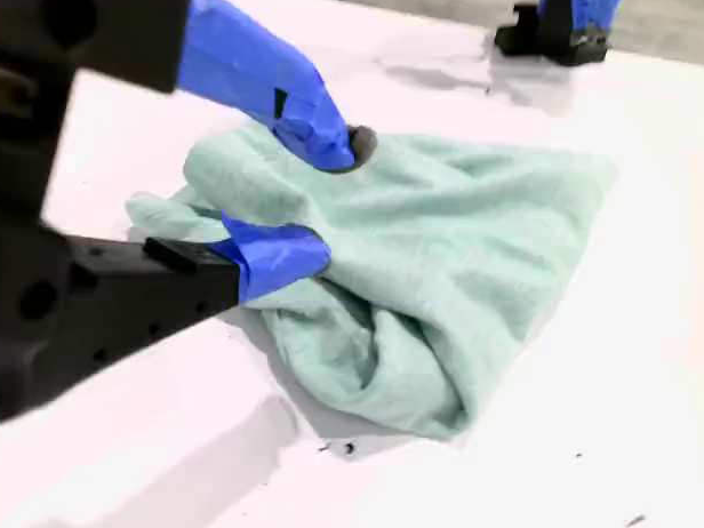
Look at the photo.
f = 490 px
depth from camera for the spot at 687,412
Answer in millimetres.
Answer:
147 millimetres
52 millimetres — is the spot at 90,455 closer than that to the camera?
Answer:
no
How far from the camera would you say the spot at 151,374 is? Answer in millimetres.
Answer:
146 millimetres
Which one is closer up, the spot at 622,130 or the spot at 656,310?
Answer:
the spot at 656,310
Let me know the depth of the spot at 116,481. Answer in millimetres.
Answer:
124 millimetres
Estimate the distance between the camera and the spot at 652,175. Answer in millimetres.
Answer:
221 millimetres
